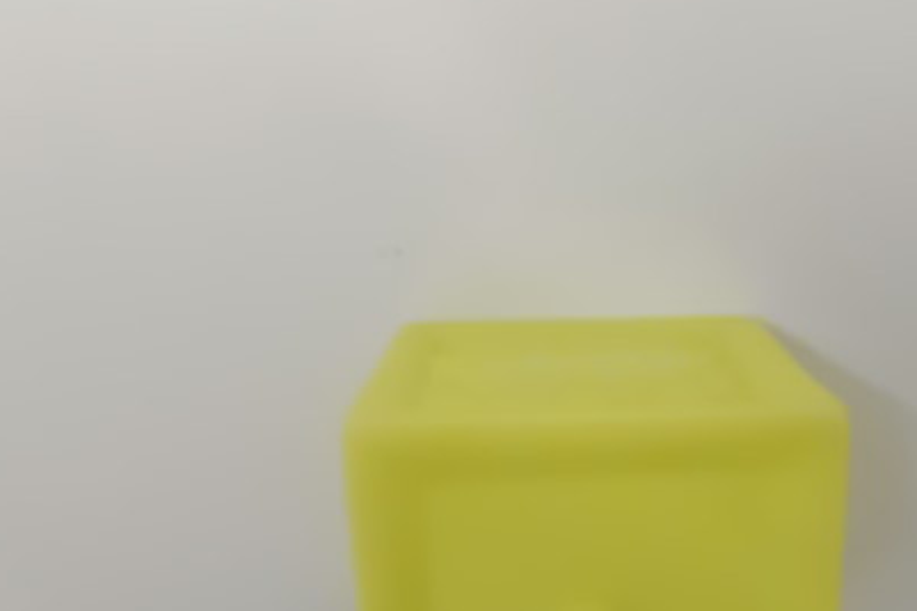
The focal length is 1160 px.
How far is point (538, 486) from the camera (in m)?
0.130
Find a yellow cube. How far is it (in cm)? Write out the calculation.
Position in the image: (597, 504)
Edge pixels: (360, 592), (837, 583)
Size in pixels = √((837 − 360)² + (592 − 583)²) = 477 px
Physical size ≈ 5.6 cm
Distance from the camera = focal length × physical size ÷ size in pixels = 1160 × 5.6 ÷ 477 = 13.6 cm
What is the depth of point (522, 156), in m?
0.165
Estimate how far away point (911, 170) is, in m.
0.164
